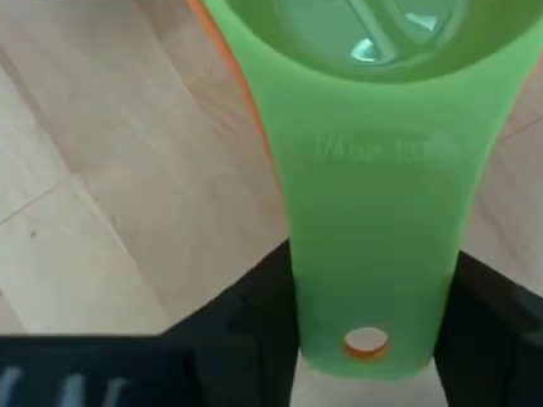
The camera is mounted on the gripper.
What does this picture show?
It shows a close-up of a green measuring cup with a hole in its handle, layered over something orange, with black gripper fingers on either side and a light wood-look surface below.
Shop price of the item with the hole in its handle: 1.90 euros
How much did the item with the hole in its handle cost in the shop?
It cost 1.90 euros.
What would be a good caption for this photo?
A green measuring cup between black gripper fingers.
Do you know how far the fingertips are from the green plastic measuring cup at x=375, y=103, in m?
0.06 m
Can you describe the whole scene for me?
A green plastic measuring cup is seen from above, its wide handle pointing down between the black fingers of a gripper. Something orange sits just beneath it and peeks out around the edge and through the hole in the handle. The background is a pale wood-look surface with visible seams.
